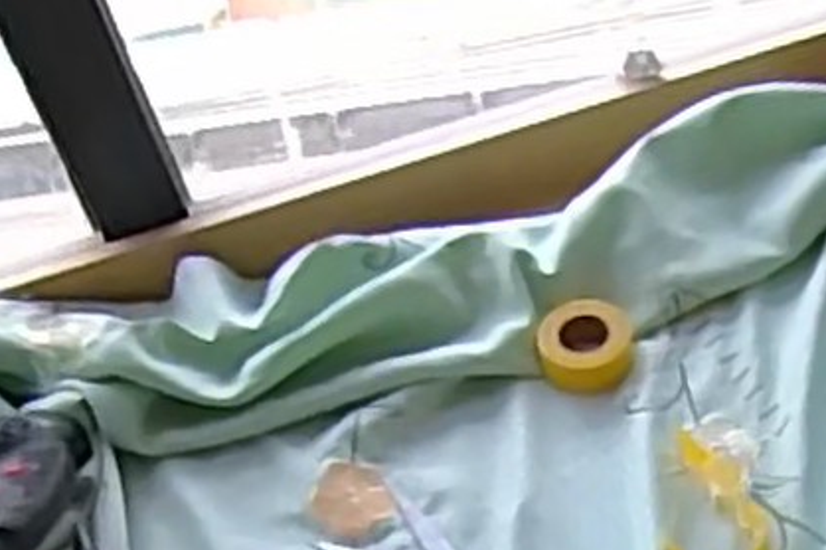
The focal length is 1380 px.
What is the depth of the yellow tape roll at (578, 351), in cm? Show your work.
Opposite edges: (534, 345), (634, 345)
Physical size ≈ 7.2 cm
Apparent size = 634 − 534 = 100 px
Distance = focal length × physical size / apparent size = 1380 × 7.2 / 100 = 99.4 cm
